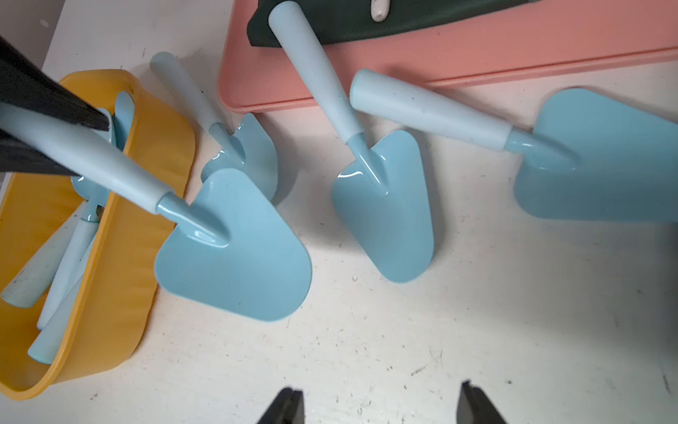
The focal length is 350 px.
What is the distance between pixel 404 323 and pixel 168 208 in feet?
0.499

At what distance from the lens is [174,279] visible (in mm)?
205

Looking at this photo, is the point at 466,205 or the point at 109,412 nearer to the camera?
the point at 466,205

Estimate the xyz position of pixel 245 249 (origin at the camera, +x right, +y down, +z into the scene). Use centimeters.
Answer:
(-5.2, 2.0, 20.8)

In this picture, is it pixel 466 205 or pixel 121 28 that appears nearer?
pixel 466 205

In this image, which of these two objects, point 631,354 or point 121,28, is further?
point 121,28

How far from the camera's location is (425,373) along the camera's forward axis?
202mm

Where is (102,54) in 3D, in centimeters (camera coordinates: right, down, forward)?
(-29.7, -18.7, 47.5)

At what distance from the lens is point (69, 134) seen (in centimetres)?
20.2

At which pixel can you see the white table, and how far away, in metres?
(522, 329), 0.181 metres

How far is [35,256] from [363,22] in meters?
0.360

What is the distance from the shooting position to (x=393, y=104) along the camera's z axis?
0.215m

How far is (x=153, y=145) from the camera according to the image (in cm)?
29.5

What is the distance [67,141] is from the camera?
0.201 m

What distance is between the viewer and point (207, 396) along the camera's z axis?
0.278m

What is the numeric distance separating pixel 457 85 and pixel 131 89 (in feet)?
0.893

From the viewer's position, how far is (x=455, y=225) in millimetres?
211

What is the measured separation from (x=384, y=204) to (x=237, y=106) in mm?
175
